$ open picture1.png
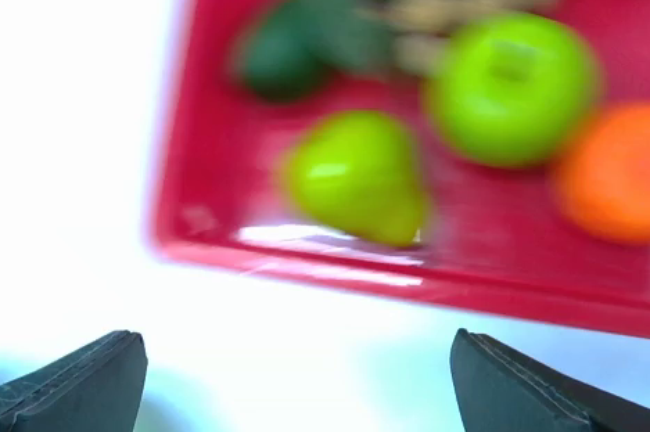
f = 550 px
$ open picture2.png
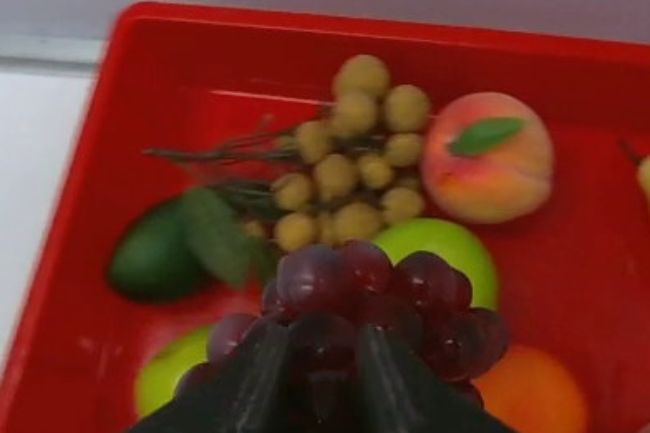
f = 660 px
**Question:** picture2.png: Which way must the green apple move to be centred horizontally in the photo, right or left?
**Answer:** right

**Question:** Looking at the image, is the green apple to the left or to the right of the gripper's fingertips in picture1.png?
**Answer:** right

